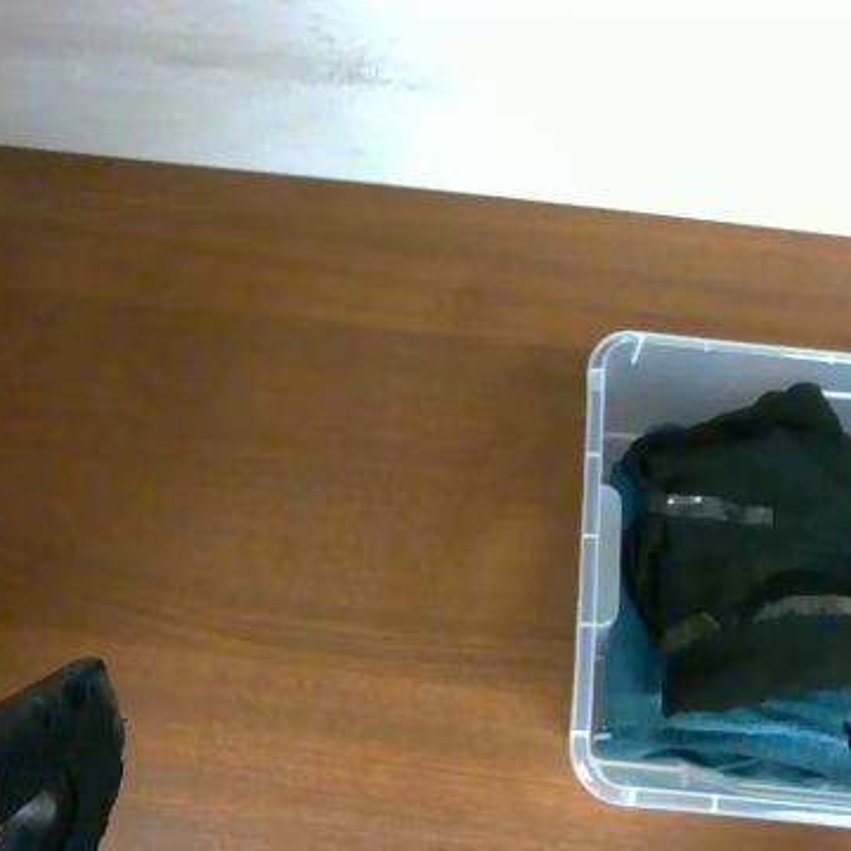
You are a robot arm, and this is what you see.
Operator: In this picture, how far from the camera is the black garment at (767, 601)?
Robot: About 43.8 centimetres.
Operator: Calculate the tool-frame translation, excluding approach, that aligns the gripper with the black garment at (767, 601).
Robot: Right by 15.2 centimetres / down by 21.0 centimetres.
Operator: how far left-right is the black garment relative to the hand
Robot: Right by 15.2 centimetres.
